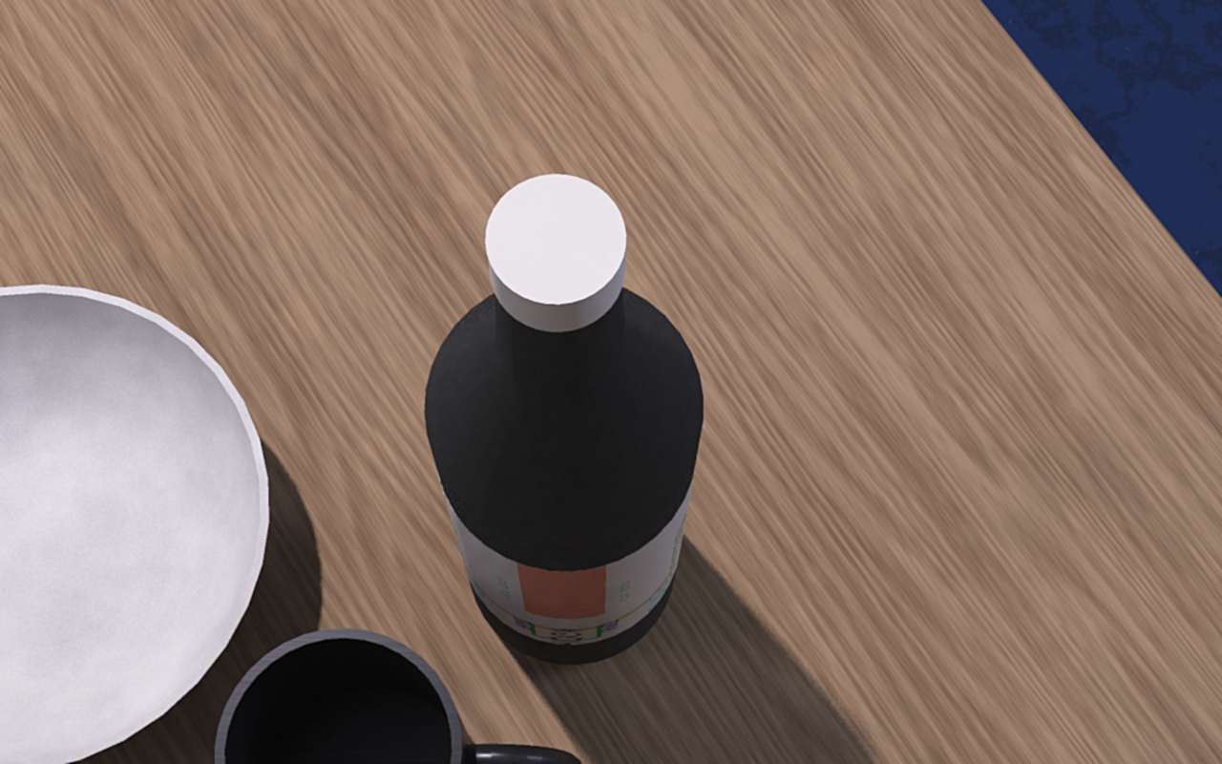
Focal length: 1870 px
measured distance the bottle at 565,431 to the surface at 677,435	4 centimeters
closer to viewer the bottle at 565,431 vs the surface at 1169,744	the bottle at 565,431
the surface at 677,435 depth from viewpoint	49 centimeters
